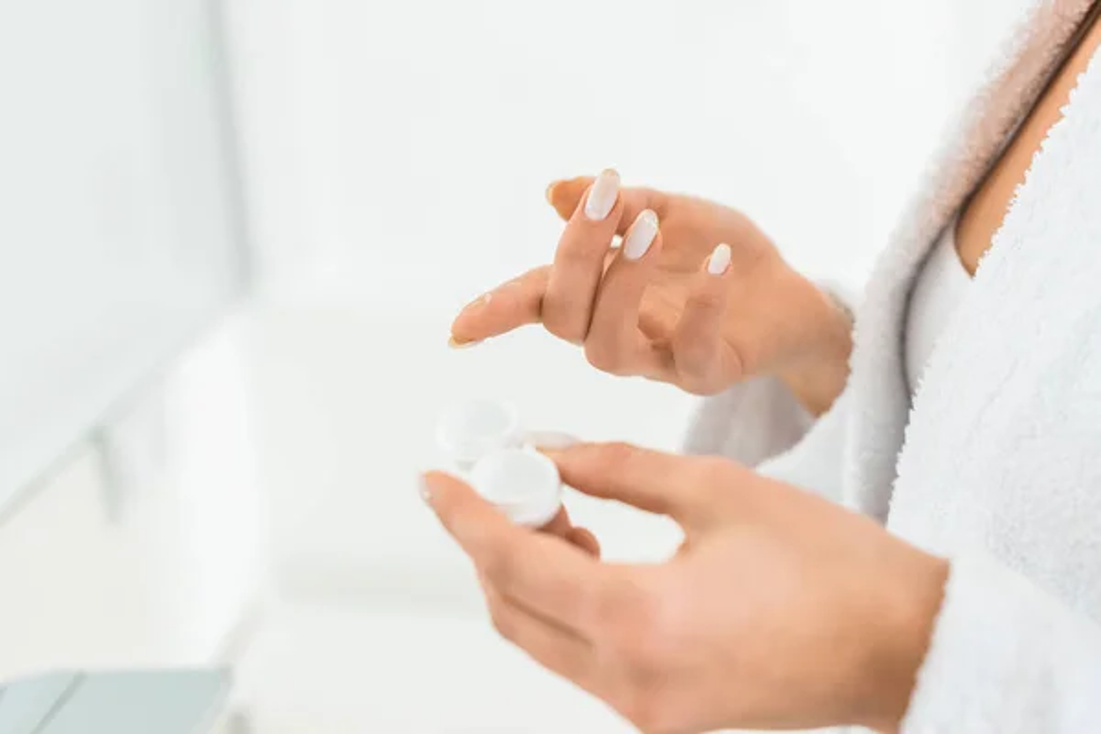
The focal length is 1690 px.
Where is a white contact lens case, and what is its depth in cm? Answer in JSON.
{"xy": [501, 461], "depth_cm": 56.1}
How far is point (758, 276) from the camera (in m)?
0.71
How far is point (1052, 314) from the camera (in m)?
0.56
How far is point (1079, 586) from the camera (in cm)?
53.8
